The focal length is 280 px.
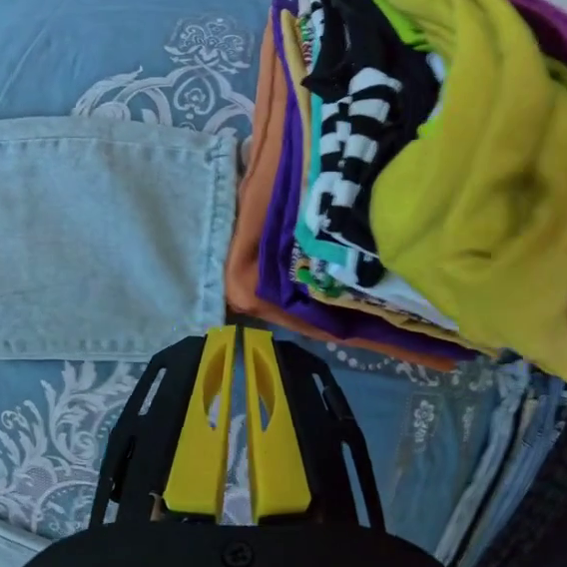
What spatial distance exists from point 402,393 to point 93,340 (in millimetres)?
384

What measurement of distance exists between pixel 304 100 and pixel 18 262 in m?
0.31

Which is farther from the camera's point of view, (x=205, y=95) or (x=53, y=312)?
(x=205, y=95)

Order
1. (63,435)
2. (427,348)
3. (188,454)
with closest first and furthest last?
(188,454)
(63,435)
(427,348)

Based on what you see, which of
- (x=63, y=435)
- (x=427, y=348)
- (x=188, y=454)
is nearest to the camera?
(x=188, y=454)

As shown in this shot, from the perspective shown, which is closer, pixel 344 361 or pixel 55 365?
pixel 55 365

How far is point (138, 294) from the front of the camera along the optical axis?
0.24 m

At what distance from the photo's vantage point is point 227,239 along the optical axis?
26.9cm

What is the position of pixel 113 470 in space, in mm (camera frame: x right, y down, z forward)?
(-42, 46, 51)

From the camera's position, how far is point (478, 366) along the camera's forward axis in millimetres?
423

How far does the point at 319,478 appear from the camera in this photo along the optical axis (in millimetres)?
58

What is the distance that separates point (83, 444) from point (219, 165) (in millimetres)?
325

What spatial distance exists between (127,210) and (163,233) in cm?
4.5

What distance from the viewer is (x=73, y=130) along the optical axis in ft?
0.78

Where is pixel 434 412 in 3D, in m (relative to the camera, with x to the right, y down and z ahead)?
(0.242, 0.185, 0.372)

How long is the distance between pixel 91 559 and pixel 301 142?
25.4cm

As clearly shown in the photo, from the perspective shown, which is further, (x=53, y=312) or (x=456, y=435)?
(x=456, y=435)

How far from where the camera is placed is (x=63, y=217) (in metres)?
0.23

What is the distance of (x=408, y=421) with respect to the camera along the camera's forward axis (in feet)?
1.15

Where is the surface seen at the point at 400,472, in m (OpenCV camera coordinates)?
(0.187, 0.268, 0.338)

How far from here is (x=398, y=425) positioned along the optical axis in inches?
13.49

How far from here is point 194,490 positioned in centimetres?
5.1

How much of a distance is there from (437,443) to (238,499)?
1.085 ft
